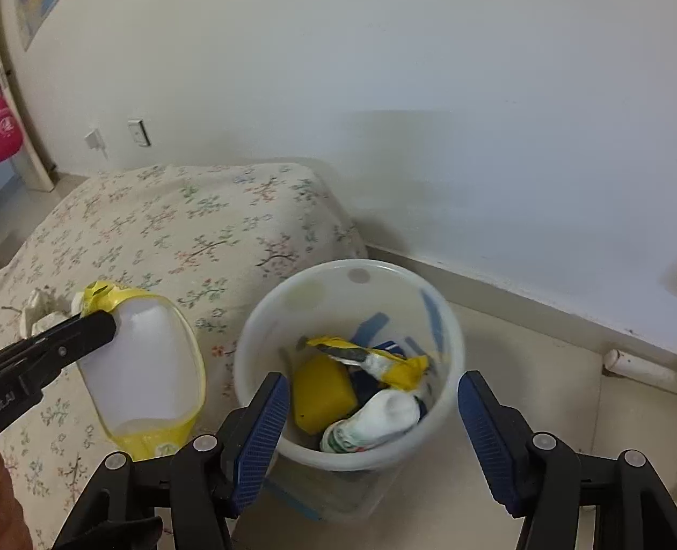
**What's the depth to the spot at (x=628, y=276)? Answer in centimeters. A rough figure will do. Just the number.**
37

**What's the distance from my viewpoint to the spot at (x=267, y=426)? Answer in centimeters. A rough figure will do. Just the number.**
9

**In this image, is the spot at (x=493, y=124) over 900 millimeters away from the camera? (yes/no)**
no

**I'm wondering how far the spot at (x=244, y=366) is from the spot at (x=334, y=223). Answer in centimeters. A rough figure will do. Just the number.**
22

